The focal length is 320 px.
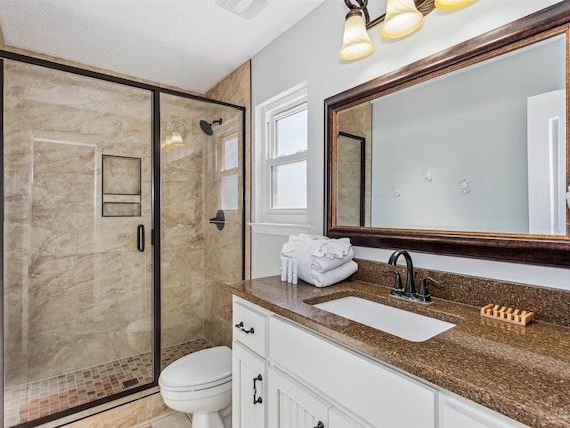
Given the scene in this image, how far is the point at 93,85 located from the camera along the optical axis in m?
2.10

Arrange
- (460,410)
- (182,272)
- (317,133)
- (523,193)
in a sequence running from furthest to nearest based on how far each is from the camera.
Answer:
(182,272) → (317,133) → (523,193) → (460,410)

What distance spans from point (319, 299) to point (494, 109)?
0.91 m

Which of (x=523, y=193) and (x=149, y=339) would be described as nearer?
(x=523, y=193)

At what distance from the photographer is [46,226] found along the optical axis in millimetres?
2158

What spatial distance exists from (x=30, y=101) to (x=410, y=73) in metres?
2.22

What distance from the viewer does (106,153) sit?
2.42 metres

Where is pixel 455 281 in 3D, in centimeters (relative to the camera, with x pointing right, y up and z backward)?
(61, -24, -115)

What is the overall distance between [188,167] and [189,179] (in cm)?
10

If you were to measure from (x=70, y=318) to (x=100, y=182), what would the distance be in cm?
102

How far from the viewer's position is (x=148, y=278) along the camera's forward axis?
229 cm

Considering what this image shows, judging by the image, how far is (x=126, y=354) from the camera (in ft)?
7.60

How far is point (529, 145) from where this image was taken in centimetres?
100

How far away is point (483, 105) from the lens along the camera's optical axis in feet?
3.65

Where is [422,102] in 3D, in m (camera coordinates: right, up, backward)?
(0.56, 0.45, -1.30)

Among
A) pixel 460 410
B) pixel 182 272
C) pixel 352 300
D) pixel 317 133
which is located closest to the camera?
pixel 460 410

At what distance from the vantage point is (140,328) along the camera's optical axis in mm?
2342

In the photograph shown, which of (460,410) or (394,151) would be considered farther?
(394,151)

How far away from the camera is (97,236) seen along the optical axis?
238cm

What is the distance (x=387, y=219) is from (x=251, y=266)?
1.20m

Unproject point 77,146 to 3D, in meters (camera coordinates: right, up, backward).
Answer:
(-1.52, 0.49, -2.32)

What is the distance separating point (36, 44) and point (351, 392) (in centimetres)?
283

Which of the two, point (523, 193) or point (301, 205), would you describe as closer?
point (523, 193)
